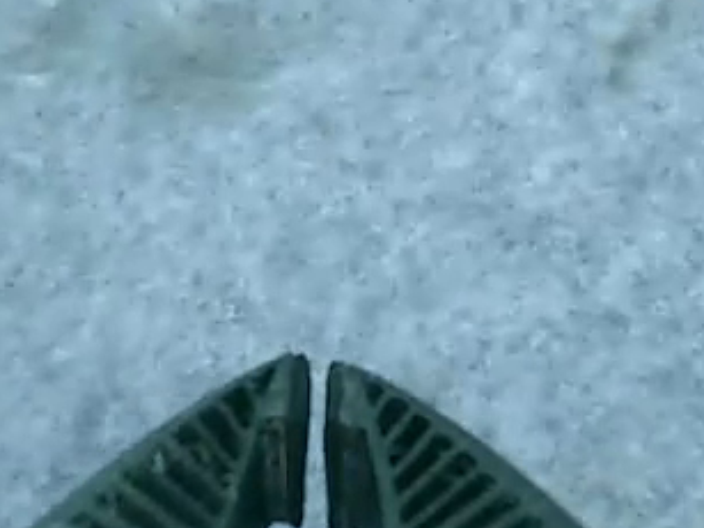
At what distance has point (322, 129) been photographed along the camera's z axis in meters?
0.141

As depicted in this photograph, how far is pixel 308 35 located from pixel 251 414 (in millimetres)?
55

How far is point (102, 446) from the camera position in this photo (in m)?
0.140

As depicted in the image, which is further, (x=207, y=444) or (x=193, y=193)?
(x=193, y=193)

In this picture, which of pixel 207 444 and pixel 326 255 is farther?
pixel 326 255

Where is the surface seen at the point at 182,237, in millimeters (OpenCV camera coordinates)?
(-23, -4, 141)

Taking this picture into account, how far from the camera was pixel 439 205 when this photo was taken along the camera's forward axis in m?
0.139

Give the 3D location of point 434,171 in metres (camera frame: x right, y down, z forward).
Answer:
(0.011, -0.013, 0.140)

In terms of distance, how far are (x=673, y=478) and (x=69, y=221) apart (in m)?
0.087

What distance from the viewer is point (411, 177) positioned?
5.50 inches

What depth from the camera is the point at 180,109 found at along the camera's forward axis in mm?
143

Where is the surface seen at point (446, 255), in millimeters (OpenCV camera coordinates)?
(13, -1, 139)

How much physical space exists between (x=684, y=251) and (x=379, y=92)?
0.151ft

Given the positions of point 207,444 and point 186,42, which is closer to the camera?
point 207,444

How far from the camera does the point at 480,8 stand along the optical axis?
14.1cm

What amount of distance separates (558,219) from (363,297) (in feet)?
0.093

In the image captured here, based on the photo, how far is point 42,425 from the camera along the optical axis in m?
0.141

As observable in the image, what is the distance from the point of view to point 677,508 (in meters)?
0.134

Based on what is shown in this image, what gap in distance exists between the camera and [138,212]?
0.142 metres

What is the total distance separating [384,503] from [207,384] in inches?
1.75

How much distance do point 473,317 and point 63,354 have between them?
55mm
